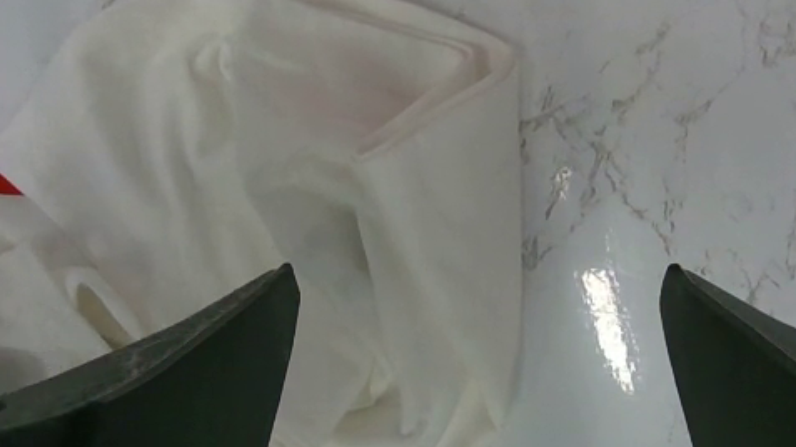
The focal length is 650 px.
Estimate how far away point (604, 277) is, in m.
0.273
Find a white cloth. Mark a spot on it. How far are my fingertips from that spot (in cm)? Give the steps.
Where the fingertips would meet: pixel (475, 286), depth ~ 14.9 cm
White cloth: pixel (237, 125), depth ~ 27.2 cm
Ahead = object depth - fingertip depth = 27.2 - 14.9 = 12.3 cm
Right of the fingertips ~ -10.1 cm
Down from the fingertips ~ -5.0 cm
Total distance = sqrt(ahead**2 + right**2 + down**2) = sqrt(12.3**2 + (-10.1)**2 + (-5.0)**2) = 16.7 cm
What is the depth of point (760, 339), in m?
0.100
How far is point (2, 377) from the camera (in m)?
0.261
